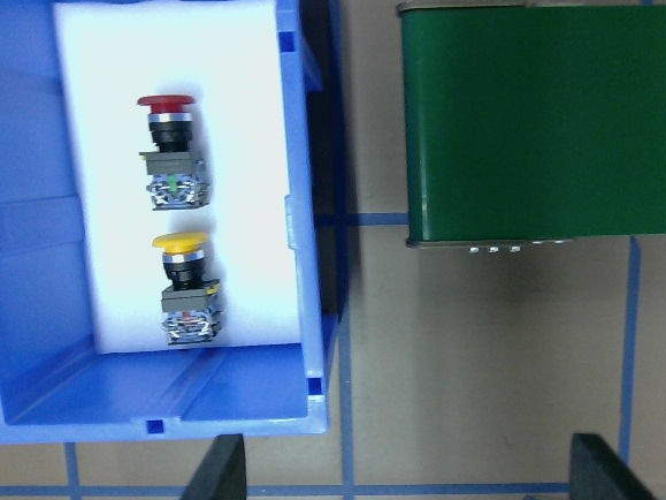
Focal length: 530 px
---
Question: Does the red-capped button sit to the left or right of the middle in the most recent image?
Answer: Left.

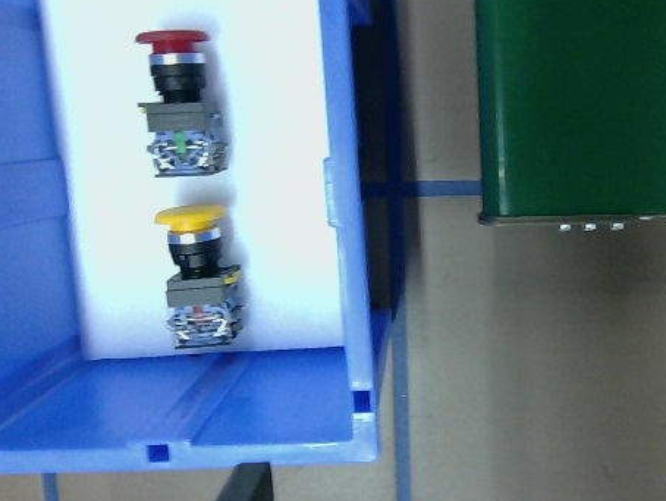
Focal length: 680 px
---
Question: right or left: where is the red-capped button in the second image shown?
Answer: Left.

